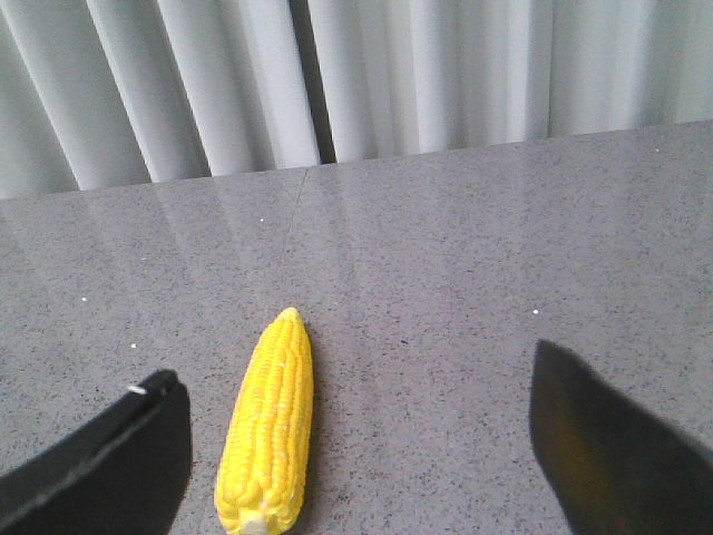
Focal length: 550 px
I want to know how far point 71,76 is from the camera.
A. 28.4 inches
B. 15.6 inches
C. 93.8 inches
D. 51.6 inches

A

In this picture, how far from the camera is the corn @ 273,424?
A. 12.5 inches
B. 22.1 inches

A

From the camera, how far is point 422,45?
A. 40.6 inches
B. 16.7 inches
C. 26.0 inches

C

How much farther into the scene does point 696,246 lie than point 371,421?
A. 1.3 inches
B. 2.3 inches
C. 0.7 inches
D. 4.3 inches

D

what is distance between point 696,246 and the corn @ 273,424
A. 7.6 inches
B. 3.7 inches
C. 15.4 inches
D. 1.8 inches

C

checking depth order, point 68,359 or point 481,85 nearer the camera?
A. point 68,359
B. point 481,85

A

